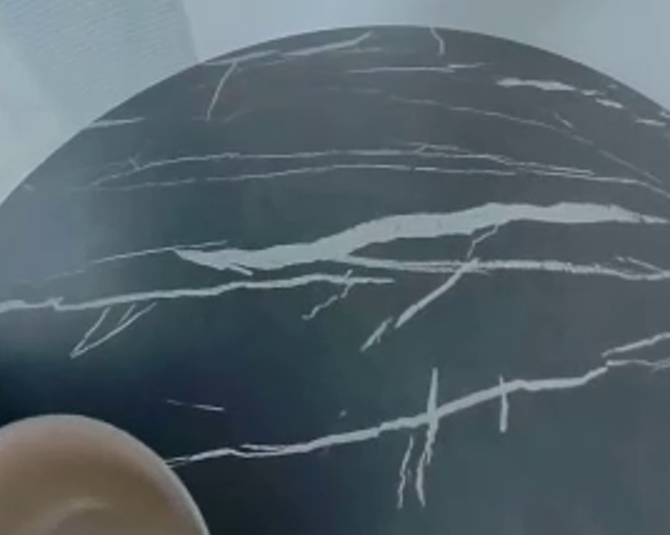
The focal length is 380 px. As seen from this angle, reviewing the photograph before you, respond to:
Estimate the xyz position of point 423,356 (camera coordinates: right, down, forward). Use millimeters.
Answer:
(40, 37, 169)

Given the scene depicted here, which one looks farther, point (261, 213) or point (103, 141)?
point (103, 141)

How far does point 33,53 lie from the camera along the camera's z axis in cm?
94.5

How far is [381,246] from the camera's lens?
0.669 ft

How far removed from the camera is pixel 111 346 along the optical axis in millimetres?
159

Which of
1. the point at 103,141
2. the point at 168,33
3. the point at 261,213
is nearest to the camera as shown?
the point at 261,213

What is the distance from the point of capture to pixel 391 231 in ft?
0.691

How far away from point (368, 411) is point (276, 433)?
0.040m

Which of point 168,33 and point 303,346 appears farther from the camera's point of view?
point 168,33

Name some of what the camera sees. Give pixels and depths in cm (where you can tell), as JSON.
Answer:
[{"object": "marble table", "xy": [456, 321], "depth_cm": 18.1}, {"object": "bowl", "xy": [43, 521]}]

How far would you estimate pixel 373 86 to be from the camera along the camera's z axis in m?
0.300

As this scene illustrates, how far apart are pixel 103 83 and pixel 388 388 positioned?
1411 millimetres

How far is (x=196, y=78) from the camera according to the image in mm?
310

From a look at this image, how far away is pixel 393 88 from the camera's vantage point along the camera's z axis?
29.9cm

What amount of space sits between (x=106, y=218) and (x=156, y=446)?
0.494 ft

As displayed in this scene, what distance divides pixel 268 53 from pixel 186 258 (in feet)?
0.768

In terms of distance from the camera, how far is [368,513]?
12.7cm

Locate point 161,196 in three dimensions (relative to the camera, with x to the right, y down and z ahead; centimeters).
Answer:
(-10.3, -4.9, 22.2)
